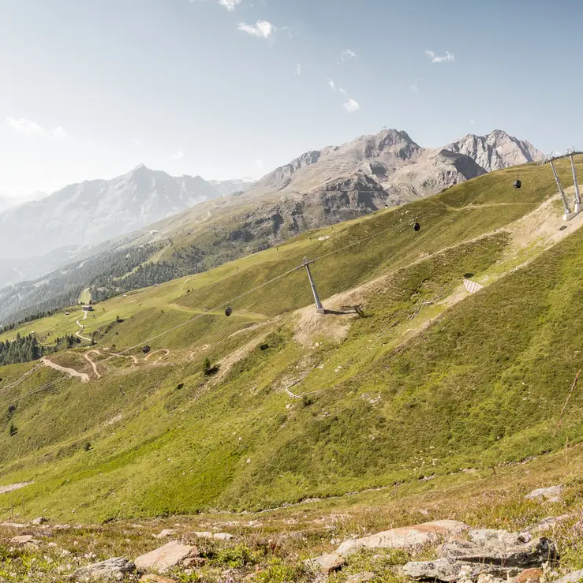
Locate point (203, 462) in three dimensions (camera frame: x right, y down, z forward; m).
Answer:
(-12.25, 23.63, 55.17)

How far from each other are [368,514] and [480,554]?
58.3 ft

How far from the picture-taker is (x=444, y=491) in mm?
33756

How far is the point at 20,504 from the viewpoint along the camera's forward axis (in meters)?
70.2

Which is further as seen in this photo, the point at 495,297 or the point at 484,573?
the point at 495,297

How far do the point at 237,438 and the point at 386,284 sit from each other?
41.2m

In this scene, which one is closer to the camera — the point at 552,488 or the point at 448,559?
the point at 448,559

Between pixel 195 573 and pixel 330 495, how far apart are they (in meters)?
30.3

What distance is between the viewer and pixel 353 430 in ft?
160

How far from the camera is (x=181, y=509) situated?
47.0 m

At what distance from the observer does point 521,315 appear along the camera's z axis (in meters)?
53.4

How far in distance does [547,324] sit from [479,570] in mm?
46971

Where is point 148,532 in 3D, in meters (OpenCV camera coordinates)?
(-9.96, 16.64, 27.57)

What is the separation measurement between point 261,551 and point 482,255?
74565 mm

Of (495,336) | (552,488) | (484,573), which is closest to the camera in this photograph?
(484,573)

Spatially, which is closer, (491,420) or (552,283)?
(491,420)

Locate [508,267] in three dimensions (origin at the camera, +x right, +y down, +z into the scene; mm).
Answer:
(35927, -3988, 69068)

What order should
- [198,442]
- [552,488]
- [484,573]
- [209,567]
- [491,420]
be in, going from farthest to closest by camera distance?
[198,442], [491,420], [552,488], [209,567], [484,573]

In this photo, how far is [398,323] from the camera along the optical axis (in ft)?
223

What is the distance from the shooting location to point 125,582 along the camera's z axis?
1365 cm

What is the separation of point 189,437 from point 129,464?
1218 cm

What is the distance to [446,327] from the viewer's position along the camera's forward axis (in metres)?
56.9

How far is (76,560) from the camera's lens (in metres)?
16.5
